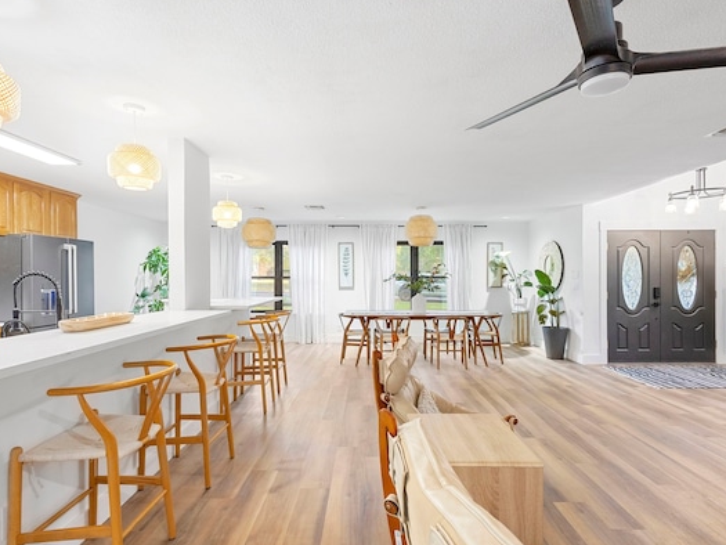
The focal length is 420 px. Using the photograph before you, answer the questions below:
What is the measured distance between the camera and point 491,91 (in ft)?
8.30

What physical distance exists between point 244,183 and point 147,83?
2.61m

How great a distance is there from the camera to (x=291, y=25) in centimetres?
187

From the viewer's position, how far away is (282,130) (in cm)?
321

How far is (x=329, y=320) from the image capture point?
28.3 ft

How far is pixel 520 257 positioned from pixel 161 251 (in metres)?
6.91

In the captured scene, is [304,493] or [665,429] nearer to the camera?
[304,493]

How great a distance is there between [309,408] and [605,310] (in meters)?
4.78

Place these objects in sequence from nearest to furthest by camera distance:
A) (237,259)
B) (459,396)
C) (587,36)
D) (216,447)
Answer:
(587,36), (216,447), (459,396), (237,259)

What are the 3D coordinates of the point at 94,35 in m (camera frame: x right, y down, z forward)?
(-1.21, -1.07, 1.93)

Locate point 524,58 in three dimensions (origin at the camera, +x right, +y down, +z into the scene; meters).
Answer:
(0.82, -1.08, 2.15)

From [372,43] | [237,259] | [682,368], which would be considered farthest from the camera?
[237,259]

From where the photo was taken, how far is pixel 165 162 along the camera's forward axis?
4170 millimetres

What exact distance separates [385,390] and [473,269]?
6.94 m

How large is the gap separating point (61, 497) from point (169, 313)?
1.50 meters

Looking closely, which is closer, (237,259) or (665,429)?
(665,429)

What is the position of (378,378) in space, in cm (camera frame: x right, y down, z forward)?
(8, 53, 212)

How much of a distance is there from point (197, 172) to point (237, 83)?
147 cm

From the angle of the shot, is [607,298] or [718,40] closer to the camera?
[718,40]

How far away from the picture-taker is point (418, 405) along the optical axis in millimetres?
2425

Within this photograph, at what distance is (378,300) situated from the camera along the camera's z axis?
856 centimetres

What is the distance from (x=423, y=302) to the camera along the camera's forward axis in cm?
659

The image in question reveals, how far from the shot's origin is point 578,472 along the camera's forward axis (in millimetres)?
2766
